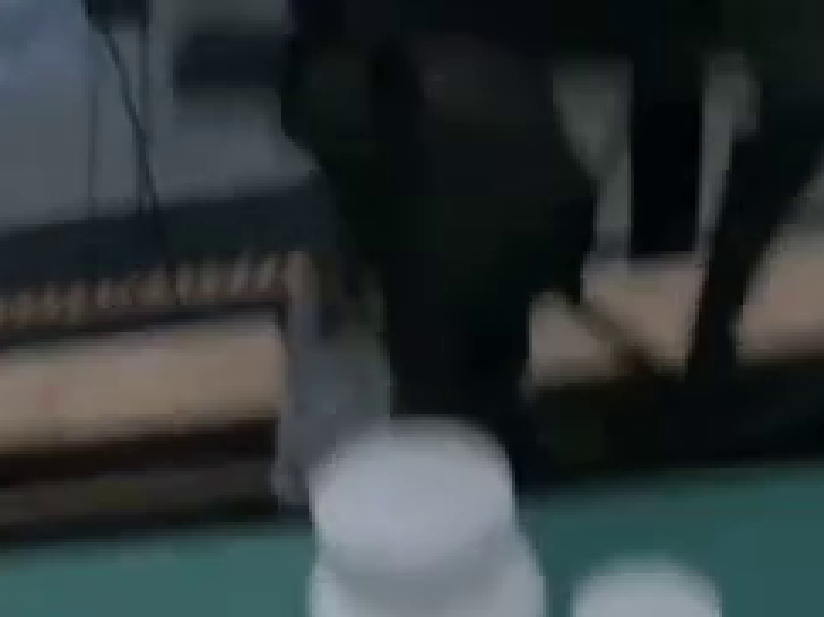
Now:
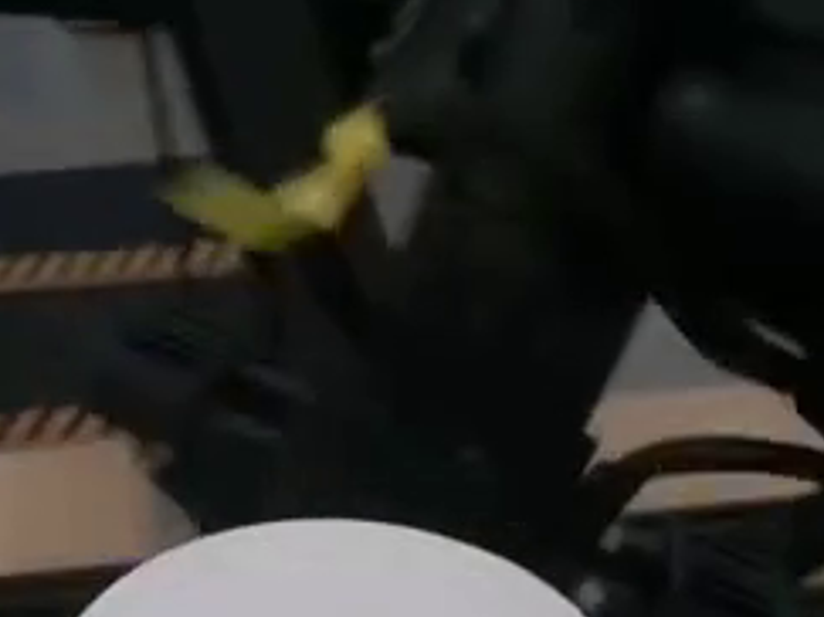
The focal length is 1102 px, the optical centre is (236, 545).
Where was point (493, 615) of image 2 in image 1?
moved
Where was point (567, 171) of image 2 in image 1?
moved
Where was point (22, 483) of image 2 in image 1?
[173, 365]
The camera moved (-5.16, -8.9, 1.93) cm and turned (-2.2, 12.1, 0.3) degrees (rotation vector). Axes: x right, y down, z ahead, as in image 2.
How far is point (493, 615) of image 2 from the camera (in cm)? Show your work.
Match in image 1: it moved, so can't triangulate
Depth ≈ 10.0 cm
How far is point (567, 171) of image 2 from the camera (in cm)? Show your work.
Match in image 1: it moved, so can't triangulate
Depth ≈ 19.7 cm
